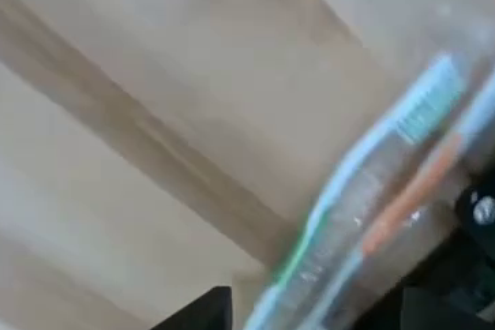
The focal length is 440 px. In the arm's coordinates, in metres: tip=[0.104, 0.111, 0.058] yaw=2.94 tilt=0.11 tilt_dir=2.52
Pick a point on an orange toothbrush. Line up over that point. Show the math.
Orange toothbrush: at (412, 195)
Spot straight below the gripper: (286, 208)
Offset right in the image: about 0.047 m
Offset up in the image: about 0.005 m
Image right, in the arm's axes = (cos(yaw), sin(yaw)) = (cos(2.94), sin(2.94)) = (-0.980, 0.200)
Image up, in the arm's axes = (-sin(yaw), cos(yaw)) = (-0.200, -0.980)
Move = offset right * image right + offset up * image up = 0.047 * (-0.980, 0.200) + 0.005 * (-0.200, -0.980) = (-0.047, 0.005) m
Target = tip + move = (0.104, 0.111) + (-0.047, 0.005) = (0.057, 0.116) m
Distance to move = sqrt((-0.047)^2 + 0.005^2) = 0.047 m
Lined up to begin with (within 0.02 m)? 0.047 >= 0.02, so no
